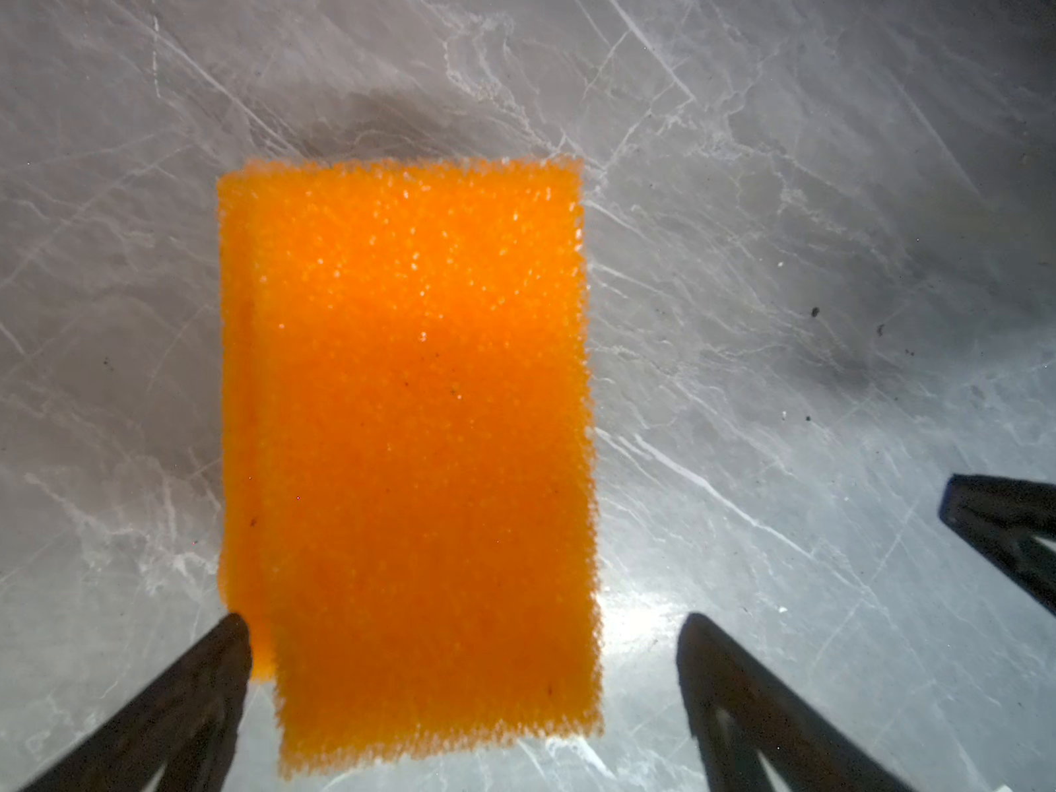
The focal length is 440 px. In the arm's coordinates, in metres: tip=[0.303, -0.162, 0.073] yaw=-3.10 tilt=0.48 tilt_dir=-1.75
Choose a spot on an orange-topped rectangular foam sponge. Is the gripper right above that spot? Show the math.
Orange-topped rectangular foam sponge: at (409, 554)
Spot straight below the gripper: (462, 645)
Offset right in the picture ~ -0.011 m
Offset up in the picture ~ 0.018 m
Picture right, in the arm's axes = (cos(yaw), sin(yaw)) = (cos(-3.10), sin(-3.10)) = (-0.999, -0.042)
Picture up, in the arm's axes = (-sin(yaw), cos(yaw)) = (0.042, -0.999)
Move = offset right * picture right + offset up * picture up = -0.011 * (-0.999, -0.042) + 0.018 * (0.042, -0.999) = (0.012, -0.018) m
New position = tip + move = (0.303, -0.162) + (0.012, -0.018) = (0.315, -0.180) m
Distance to move = sqrt(0.012**2 + (-0.018)**2) = 0.022 m
Lined up (within 0.02 m)? 0.022 >= 0.02, so no
